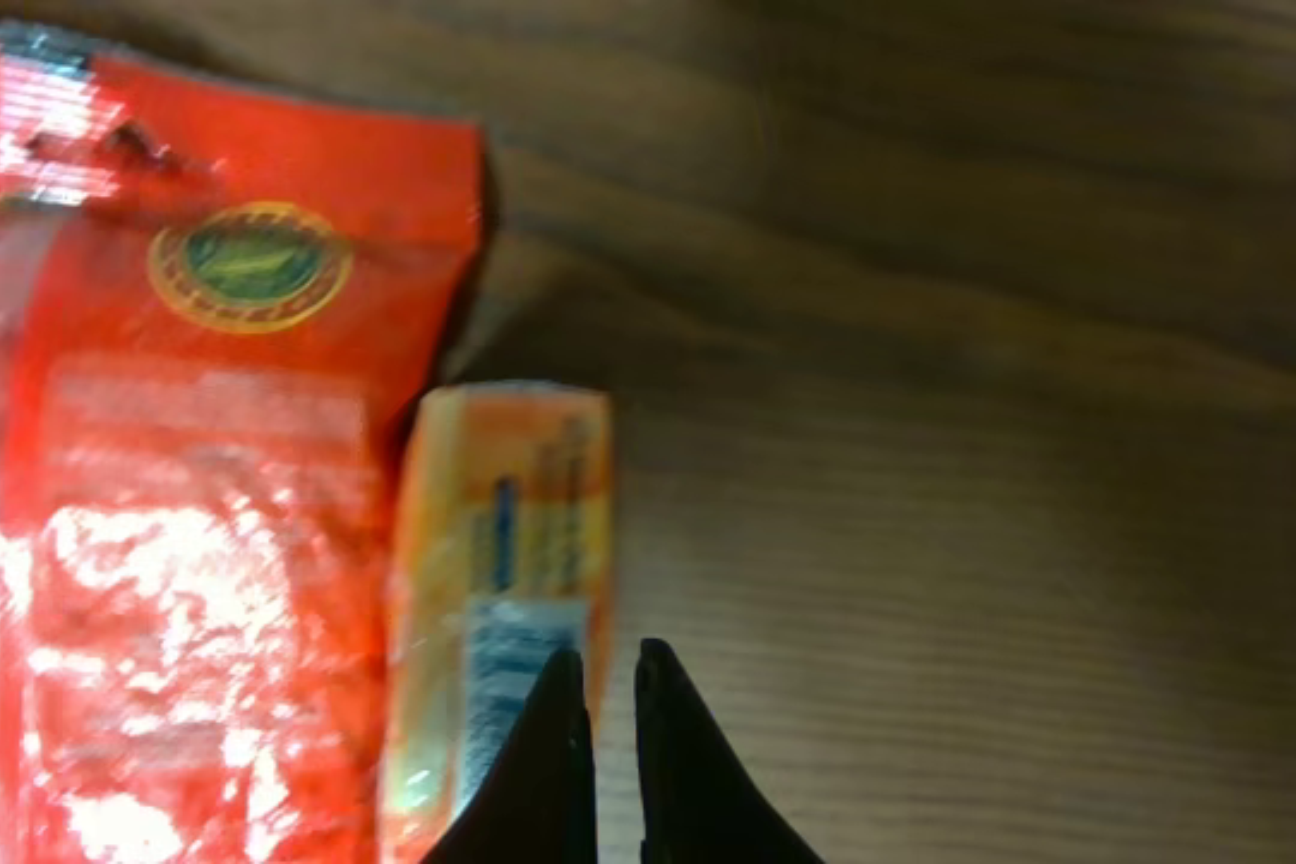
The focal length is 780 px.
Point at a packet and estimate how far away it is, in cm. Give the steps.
Location: (500, 565)
Edge pixels: (389, 620), (608, 630)
Span in pixels = √((608 − 389)² + (630 − 620)²) = 219 px
Real span ≈ 3.0 cm
Distance = focal length × real span ÷ span in pixels = 780 × 3.0 ÷ 219 = 10.7 cm
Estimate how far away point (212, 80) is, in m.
0.133
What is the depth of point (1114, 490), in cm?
16.3
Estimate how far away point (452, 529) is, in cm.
10.1
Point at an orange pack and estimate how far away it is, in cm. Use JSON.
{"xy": [145, 351], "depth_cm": 11.4}
